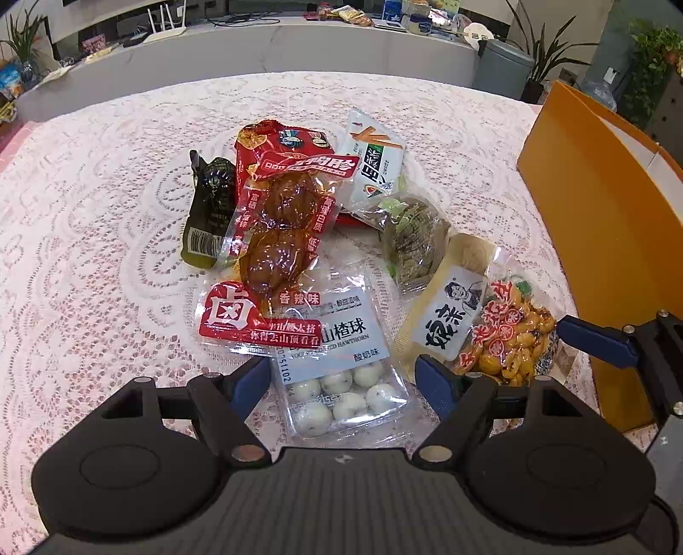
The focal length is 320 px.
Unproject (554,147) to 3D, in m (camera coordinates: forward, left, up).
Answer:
(0.227, -0.196, 0.129)

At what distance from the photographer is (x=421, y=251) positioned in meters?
0.180

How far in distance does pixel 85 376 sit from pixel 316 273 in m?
0.160

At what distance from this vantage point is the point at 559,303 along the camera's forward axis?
20.1 cm

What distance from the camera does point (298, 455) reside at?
0.059m

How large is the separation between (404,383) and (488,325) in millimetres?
52

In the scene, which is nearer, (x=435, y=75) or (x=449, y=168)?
(x=449, y=168)

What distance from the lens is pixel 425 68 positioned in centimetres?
119.1

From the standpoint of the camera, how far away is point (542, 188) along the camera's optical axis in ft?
0.825

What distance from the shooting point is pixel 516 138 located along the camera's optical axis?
343mm

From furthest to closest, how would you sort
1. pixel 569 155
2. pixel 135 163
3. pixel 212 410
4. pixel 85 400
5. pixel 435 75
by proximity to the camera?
pixel 435 75 → pixel 135 163 → pixel 569 155 → pixel 85 400 → pixel 212 410

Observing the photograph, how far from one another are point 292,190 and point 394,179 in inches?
3.61

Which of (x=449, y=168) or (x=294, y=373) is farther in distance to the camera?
(x=449, y=168)

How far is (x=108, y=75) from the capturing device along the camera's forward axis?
90.8cm

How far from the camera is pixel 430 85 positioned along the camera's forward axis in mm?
399

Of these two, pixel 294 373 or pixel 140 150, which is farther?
pixel 140 150

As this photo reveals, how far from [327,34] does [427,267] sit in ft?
4.434

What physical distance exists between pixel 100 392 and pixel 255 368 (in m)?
0.108

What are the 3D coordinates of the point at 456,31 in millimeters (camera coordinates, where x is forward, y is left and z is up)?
(1078, -537, 1205)

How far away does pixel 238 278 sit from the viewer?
15.8 centimetres

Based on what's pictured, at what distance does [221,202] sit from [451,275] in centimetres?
14.6

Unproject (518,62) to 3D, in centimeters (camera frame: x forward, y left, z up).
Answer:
(94.8, -74.2, 95.0)

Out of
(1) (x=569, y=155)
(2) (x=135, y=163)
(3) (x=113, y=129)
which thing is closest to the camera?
(1) (x=569, y=155)
